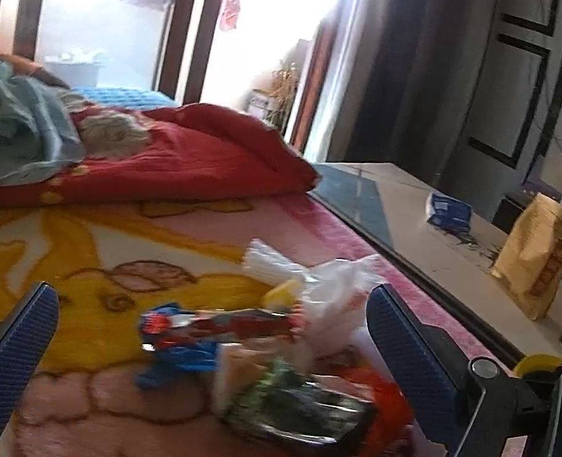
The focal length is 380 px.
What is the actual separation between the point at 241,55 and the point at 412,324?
275.9 cm

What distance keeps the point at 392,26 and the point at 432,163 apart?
0.891m

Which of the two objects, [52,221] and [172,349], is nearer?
[172,349]

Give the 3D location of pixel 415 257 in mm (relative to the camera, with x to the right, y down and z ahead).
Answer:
(327, 75, 882)

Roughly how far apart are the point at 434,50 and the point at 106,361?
2.395 metres

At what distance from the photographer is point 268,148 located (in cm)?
58.3

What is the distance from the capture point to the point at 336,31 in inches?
72.12

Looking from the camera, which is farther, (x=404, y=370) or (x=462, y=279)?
(x=462, y=279)

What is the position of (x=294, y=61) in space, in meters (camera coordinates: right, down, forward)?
(0.136, -1.297, 2.787)

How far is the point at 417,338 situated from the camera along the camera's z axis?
0.298 feet

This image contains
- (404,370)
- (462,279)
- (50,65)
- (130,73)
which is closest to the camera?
(404,370)

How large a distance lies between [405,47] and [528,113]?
965 millimetres

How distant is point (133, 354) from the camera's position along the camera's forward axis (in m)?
0.261

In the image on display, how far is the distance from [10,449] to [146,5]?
1.633 meters

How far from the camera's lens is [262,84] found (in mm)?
2958

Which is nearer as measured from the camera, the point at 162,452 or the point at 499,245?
the point at 162,452

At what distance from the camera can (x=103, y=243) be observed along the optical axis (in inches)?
14.18

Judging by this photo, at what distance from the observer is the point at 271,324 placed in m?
0.257

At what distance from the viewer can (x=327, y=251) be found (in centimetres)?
49.6

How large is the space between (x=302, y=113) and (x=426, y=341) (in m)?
2.129

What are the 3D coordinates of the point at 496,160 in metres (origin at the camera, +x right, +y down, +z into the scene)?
(1.473, -0.403, 2.232)

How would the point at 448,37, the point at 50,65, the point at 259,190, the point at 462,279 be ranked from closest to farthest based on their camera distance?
1. the point at 259,190
2. the point at 462,279
3. the point at 50,65
4. the point at 448,37

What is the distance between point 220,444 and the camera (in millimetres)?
222
